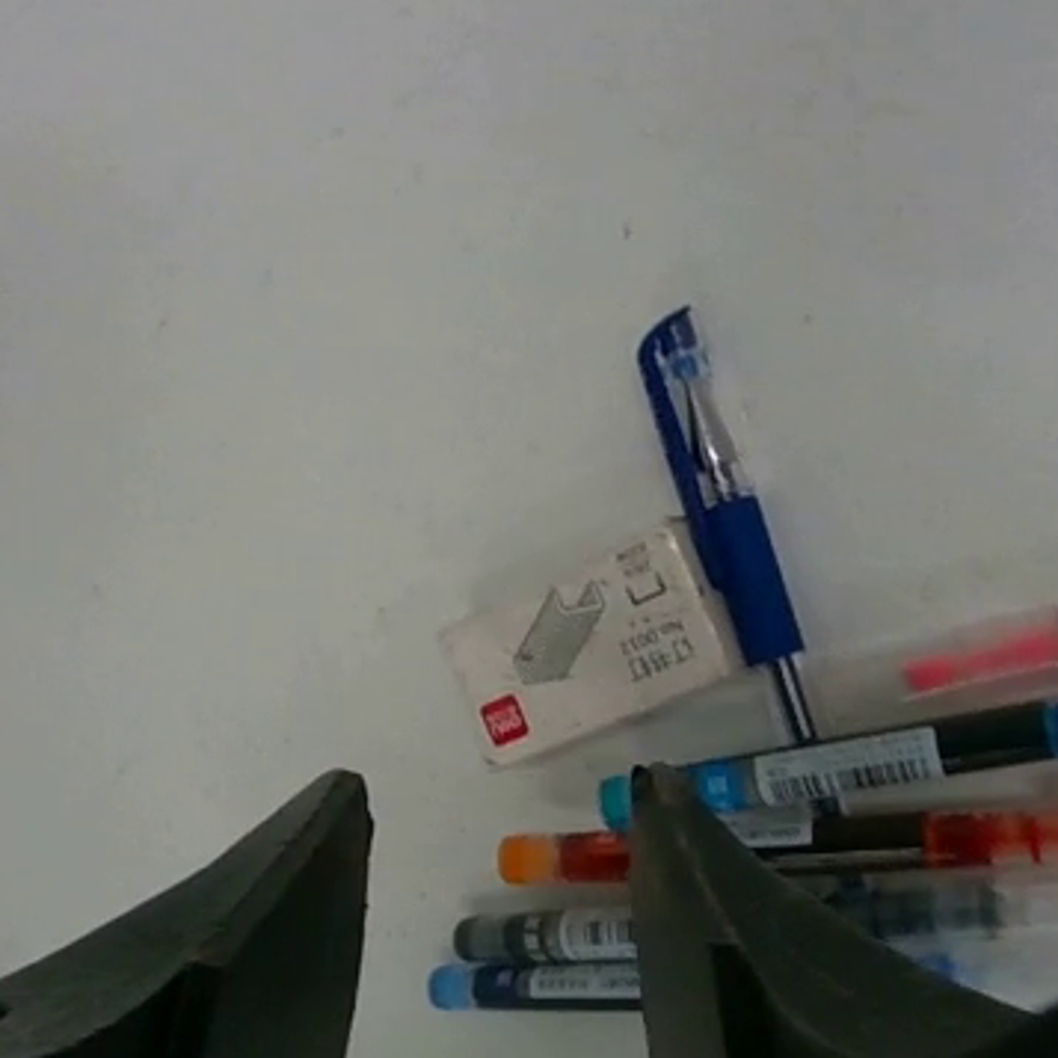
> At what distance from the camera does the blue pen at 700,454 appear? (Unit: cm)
20.7 cm.
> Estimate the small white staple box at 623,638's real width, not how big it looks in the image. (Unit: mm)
27 mm.
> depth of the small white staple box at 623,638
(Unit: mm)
208 mm.
